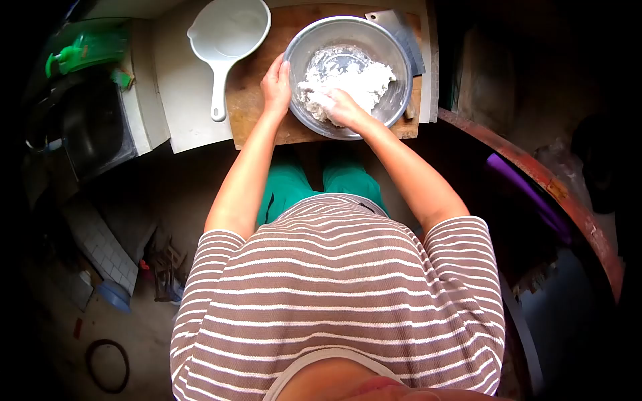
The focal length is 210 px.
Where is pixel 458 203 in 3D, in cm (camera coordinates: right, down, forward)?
(23.0, -0.8, 27.9)

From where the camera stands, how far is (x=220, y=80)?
0.323 meters

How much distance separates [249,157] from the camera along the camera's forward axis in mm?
336

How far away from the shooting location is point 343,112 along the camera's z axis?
0.328 meters

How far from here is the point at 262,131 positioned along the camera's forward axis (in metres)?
0.343

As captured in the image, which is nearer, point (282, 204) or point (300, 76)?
point (300, 76)

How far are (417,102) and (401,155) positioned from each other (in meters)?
0.280

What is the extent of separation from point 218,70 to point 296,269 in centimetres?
39.9

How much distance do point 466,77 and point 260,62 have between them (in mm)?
706

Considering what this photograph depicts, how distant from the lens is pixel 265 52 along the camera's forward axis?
37.3 centimetres

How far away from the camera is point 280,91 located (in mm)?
338

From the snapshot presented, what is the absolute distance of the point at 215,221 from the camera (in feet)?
0.991

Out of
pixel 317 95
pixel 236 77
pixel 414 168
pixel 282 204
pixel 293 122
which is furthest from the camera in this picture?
pixel 282 204

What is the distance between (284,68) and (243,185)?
250mm

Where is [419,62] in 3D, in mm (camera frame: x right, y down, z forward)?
(265, -379, 384)

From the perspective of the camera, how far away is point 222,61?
30.4cm

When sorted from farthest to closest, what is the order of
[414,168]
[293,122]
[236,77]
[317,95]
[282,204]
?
[282,204], [293,122], [236,77], [317,95], [414,168]

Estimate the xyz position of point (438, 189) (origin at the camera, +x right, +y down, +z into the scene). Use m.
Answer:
(0.196, -0.031, 0.291)

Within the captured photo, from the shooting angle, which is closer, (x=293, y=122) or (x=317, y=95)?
(x=317, y=95)

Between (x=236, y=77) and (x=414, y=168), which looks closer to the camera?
(x=414, y=168)

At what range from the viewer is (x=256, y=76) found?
1.328ft

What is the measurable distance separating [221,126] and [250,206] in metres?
0.311

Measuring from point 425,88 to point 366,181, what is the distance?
0.347 m
